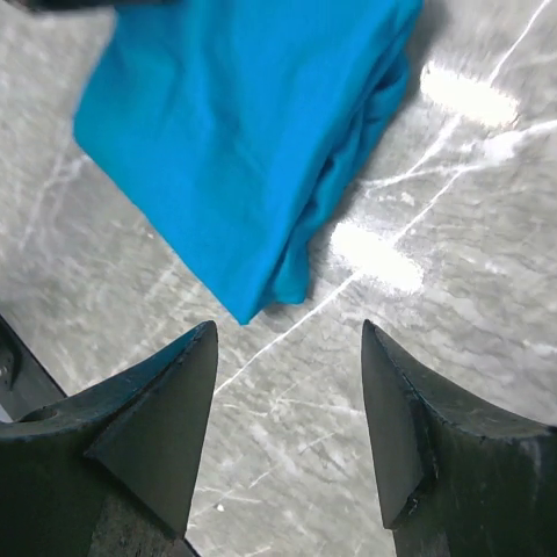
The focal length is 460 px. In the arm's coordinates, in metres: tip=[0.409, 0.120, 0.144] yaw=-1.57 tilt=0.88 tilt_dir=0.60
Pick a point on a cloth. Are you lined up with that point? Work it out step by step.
Cloth: at (233, 115)
Spot straight below the gripper: (429, 273)
Offset right in the image ≈ -0.121 m
Offset up in the image ≈ 0.092 m
Image right, in the arm's axes = (cos(yaw), sin(yaw)) = (cos(-1.57), sin(-1.57)) = (0.001, -1.000)
Image up, in the arm's axes = (-sin(yaw), cos(yaw)) = (1.000, 0.001)
Move = offset right × image right + offset up × image up = -0.121 × (0.001, -1.000) + 0.092 × (1.000, 0.001) = (0.092, 0.121) m
Target = tip + move = (0.409, 0.120) + (0.092, 0.121) = (0.501, 0.241) m
Distance to move = √(0.092² + 0.121²) = 0.152 m
Lined up (within 0.02 m)? 0.152 ≥ 0.02, so no
